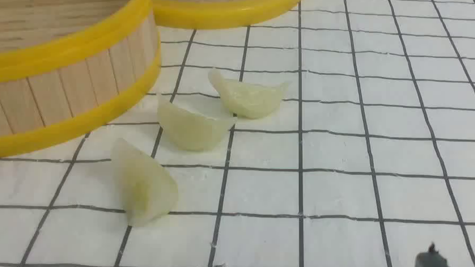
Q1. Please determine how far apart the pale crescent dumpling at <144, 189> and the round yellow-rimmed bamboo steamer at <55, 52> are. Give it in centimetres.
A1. About 10.2 centimetres, straight-line.

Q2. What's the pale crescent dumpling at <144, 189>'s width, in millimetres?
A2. I'd estimate 33 millimetres.

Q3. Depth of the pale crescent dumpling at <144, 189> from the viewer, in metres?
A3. Approximately 0.270 metres.

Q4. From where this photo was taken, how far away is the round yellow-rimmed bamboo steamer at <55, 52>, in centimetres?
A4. Somewhere near 28.8 centimetres.

